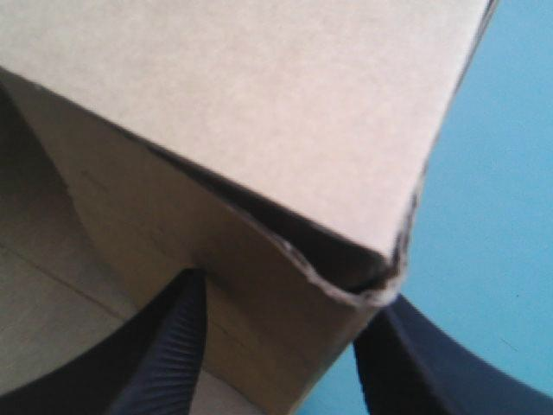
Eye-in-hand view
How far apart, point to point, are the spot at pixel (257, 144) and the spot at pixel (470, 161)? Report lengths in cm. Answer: I get 27.6 cm.
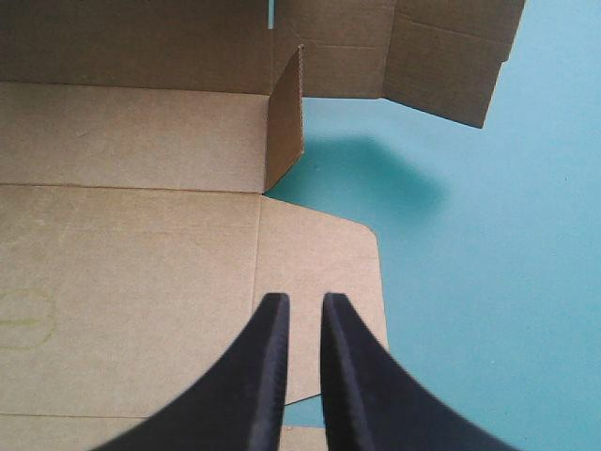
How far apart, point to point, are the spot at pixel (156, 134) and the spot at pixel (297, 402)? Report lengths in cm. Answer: I get 27.2 cm.
